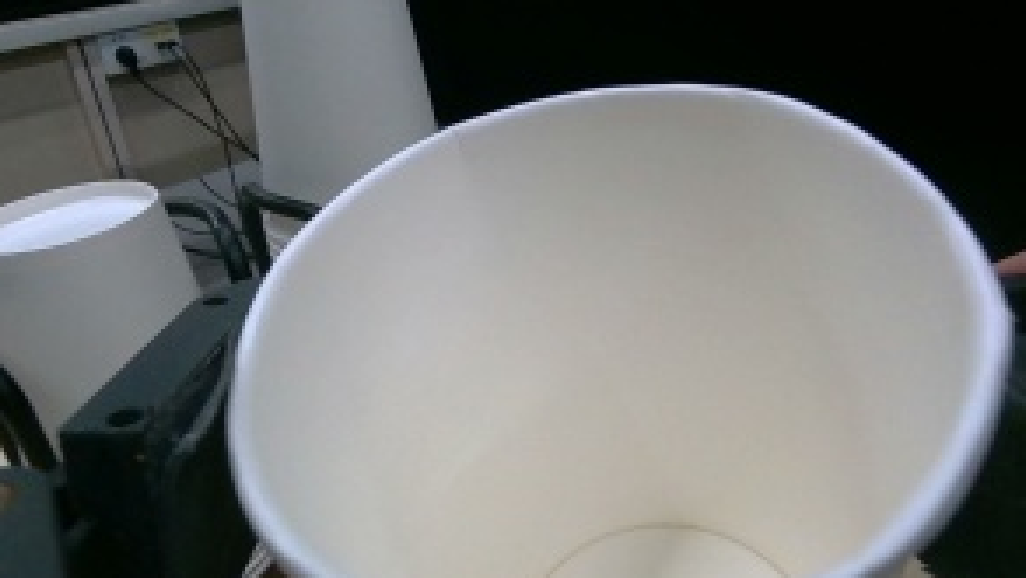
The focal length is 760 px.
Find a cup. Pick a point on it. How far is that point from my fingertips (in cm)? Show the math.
Where the fingertips would meet: pixel (572, 316), depth ≈ 11.4 cm
Cup: pixel (621, 373), depth ≈ 11.8 cm
Ahead = object depth − fingertip depth = 11.8 − 11.4 = 0.4 cm
Right of the fingertips ≈ 0.8 cm
Down from the fingertips ≈ 0.9 cm
Distance = √(ahead² + right² + down²) = √(0.4² + 0.8² + 0.9²) = 1.3 cm
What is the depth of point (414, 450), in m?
0.098
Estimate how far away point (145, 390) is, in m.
0.070
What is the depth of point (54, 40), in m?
1.393
